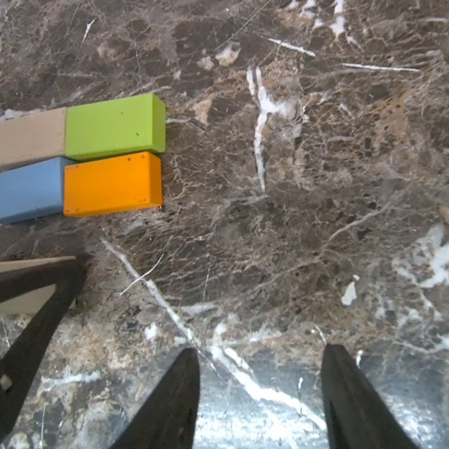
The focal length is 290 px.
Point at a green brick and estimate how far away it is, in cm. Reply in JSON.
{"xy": [114, 127], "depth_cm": 17.2}
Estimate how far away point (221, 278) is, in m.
0.162
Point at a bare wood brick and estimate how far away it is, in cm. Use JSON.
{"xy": [28, 136], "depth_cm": 18.6}
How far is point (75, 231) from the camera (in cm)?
18.6
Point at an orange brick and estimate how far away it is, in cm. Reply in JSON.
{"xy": [111, 185], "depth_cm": 16.8}
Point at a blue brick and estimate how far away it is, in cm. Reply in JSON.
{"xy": [24, 190], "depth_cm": 18.0}
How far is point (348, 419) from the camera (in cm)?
7.1
